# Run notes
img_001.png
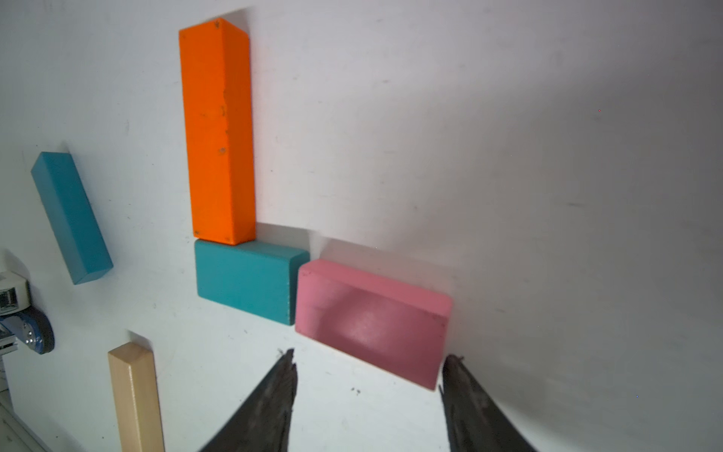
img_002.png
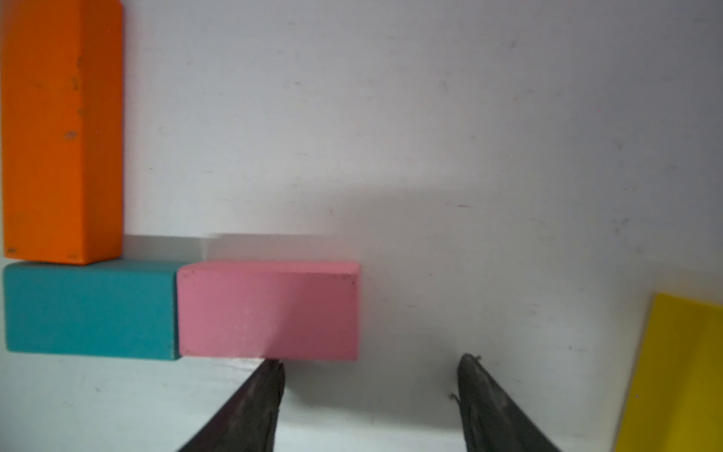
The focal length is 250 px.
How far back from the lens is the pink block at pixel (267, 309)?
The depth is 3.2 in.

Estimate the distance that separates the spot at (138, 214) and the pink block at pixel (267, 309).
~2.4 in

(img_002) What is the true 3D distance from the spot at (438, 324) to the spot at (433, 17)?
~4.0 in

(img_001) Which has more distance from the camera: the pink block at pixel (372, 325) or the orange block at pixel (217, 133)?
The orange block is deeper.

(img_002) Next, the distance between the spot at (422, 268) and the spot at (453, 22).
roughly 3.2 in

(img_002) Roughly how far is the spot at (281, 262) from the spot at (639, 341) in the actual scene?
5.3 in

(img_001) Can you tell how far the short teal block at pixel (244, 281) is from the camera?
That's 4.5 in.

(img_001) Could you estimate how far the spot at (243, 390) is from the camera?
Depth: 5.8 in.

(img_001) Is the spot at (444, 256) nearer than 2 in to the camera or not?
No.

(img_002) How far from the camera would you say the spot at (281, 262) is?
About 3.6 in.

